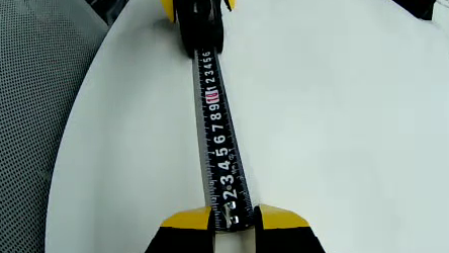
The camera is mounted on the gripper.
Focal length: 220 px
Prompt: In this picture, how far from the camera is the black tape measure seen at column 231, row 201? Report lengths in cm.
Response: 12

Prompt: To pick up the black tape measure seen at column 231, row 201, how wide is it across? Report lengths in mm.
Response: 23

